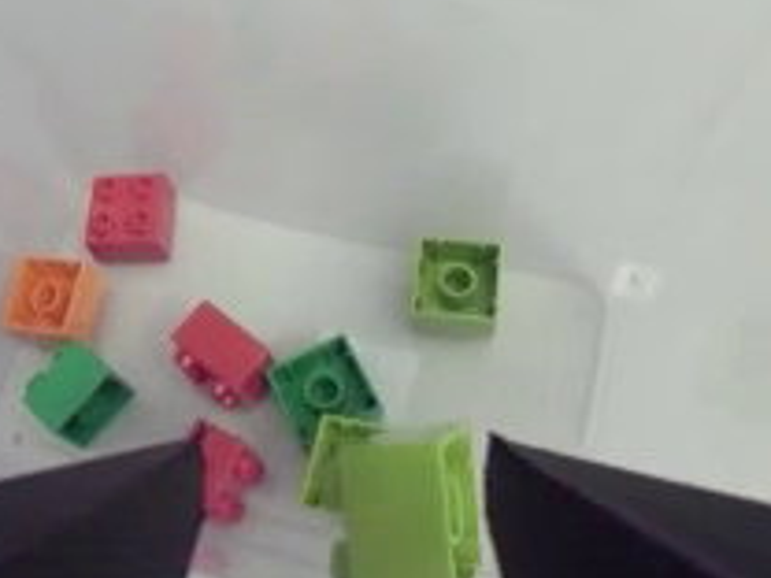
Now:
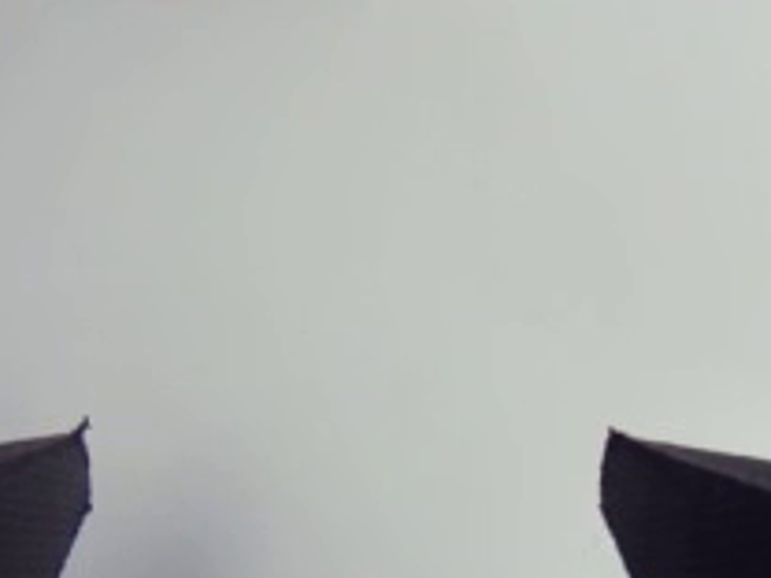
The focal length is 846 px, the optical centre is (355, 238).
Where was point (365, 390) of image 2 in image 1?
out of view
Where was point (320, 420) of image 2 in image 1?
out of view
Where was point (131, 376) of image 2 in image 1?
out of view
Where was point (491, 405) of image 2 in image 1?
out of view
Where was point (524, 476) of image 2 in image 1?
out of view
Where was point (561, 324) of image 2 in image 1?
out of view
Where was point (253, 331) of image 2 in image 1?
out of view
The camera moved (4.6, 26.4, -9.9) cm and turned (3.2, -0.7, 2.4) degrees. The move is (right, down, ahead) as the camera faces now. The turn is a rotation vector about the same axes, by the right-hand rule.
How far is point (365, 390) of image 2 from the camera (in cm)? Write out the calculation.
Match in image 1: out of view, so can't triangulate
Depth ≈ 27.6 cm
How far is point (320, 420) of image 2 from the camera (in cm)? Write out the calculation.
Match in image 1: out of view, so can't triangulate
Depth ≈ 27.3 cm
